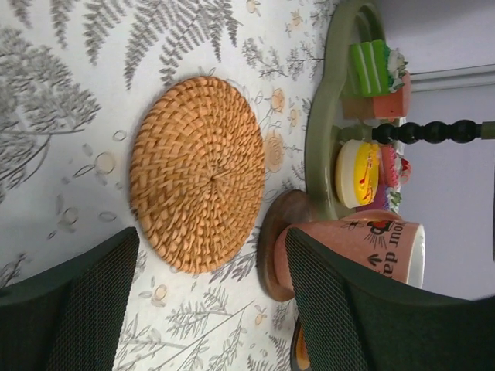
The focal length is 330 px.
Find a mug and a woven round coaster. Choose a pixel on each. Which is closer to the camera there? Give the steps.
Mug: pixel (377, 239), depth: about 19.7 cm
Woven round coaster: pixel (197, 168), depth: about 17.4 cm
Depths: 17.4 < 19.7
Answer: woven round coaster
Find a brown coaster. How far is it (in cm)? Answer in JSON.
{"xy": [291, 210], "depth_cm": 25.6}
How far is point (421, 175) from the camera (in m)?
0.64
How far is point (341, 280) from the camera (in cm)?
8.6
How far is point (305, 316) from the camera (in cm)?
11.7
